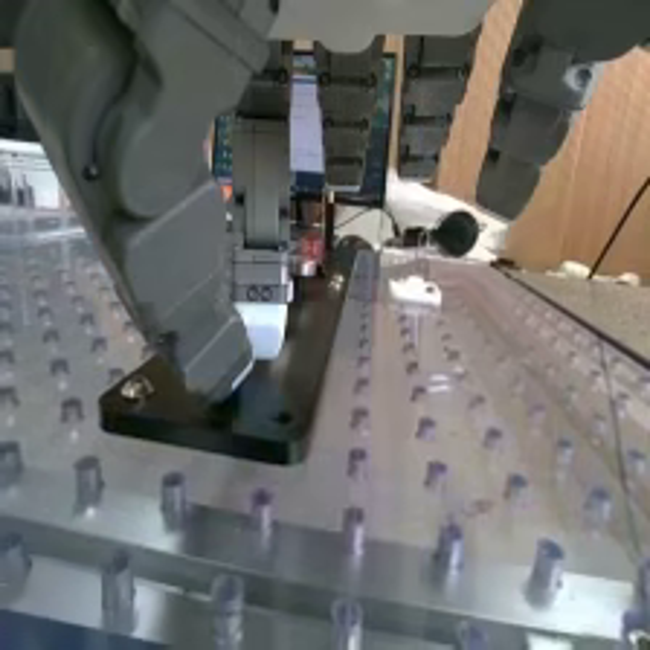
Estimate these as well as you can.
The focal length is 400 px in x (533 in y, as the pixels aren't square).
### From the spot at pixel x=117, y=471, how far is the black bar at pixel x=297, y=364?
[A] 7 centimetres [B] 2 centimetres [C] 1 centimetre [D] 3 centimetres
A

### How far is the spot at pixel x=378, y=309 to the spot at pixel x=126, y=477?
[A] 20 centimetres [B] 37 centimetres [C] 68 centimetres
A

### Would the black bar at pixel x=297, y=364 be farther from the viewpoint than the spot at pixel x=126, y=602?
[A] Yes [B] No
A

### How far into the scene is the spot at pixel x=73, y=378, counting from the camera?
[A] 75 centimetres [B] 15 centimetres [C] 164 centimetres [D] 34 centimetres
B

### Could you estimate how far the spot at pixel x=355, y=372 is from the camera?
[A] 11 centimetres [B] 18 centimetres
B

